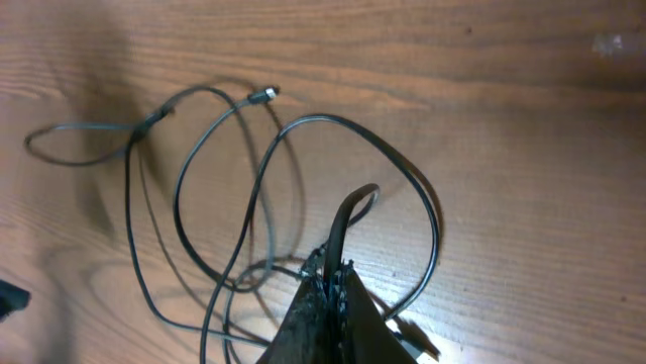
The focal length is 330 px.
Tell me the distance between pixel [463, 28] and pixel [554, 94].
A: 77 mm
B: 39 mm
Answer: A
depth check: pixel [293, 21] vs pixel [554, 94], which is farther
A: pixel [293, 21]
B: pixel [554, 94]
Answer: A
Estimate, in the real 3D scene, the distance from pixel [123, 167] to pixel [293, 21].
A: 250 mm
B: 76 mm
C: 138 mm
Answer: A
depth check: pixel [450, 63] vs pixel [137, 291], which is farther
A: pixel [450, 63]
B: pixel [137, 291]
Answer: B
Check whether the distance from the camera to pixel [123, 167] exceeds 150 mm.
A: Yes
B: No
Answer: A
